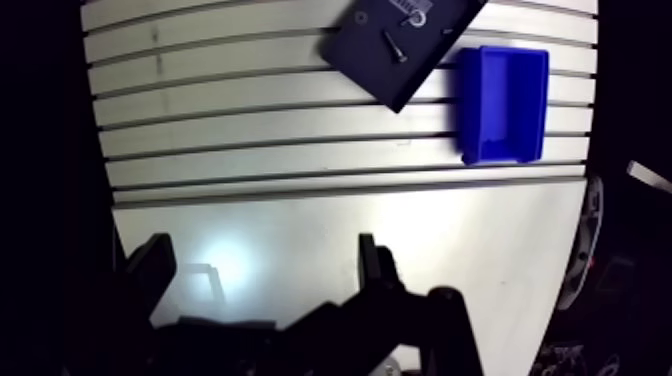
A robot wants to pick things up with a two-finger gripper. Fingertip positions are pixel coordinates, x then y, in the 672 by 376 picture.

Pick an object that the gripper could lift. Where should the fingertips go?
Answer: [[457, 113], [488, 110]]

